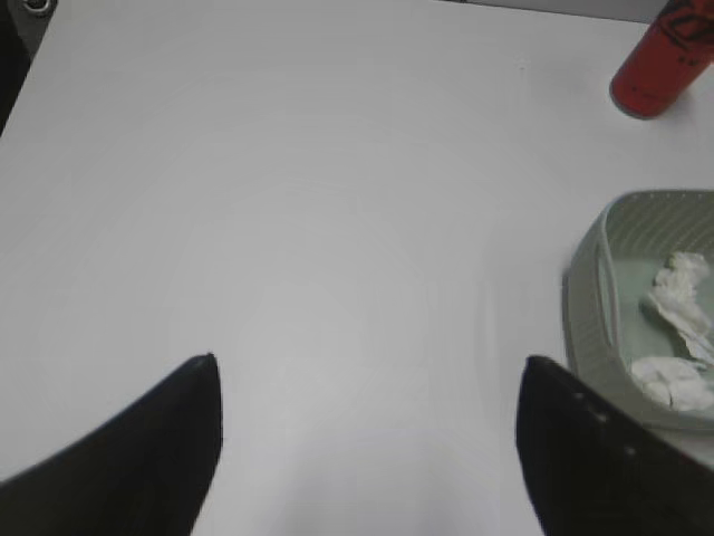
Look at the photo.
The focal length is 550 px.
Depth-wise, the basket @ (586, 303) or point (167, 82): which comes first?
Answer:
basket @ (586, 303)
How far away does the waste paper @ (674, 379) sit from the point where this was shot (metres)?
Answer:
0.397
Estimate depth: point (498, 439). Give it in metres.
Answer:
0.383
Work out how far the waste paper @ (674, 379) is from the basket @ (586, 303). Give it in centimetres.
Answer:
9.6
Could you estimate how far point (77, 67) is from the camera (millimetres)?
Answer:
518
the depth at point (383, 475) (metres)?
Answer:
0.372
